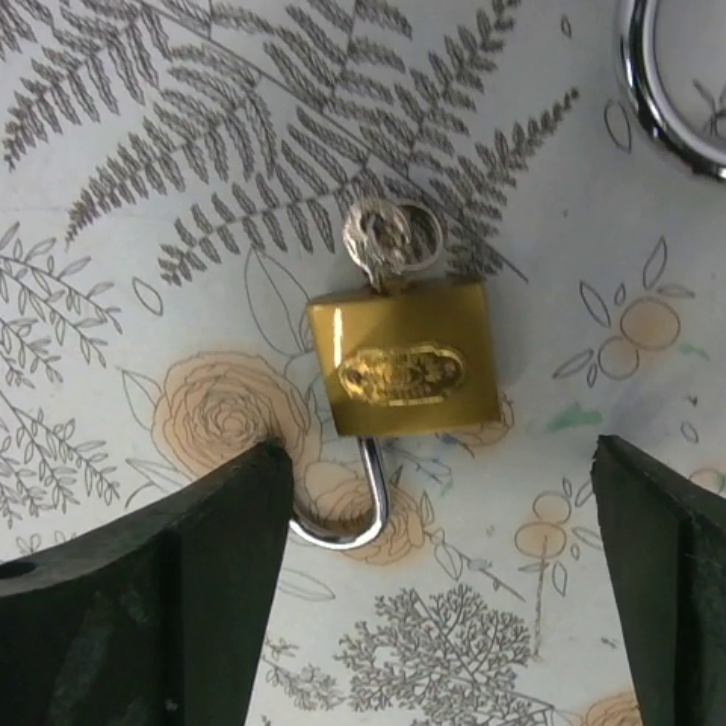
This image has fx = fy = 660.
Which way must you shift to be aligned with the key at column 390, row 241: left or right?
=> To grasp the key at column 390, row 241, the jaws have to slide left.
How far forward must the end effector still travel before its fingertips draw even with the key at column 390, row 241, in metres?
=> The approach-axis offset between the TCP and the key at column 390, row 241 is 0.026 metres.
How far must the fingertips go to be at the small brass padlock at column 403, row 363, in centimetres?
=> From the fingertips, the distance to the small brass padlock at column 403, row 363 comes to 2.7 centimetres.
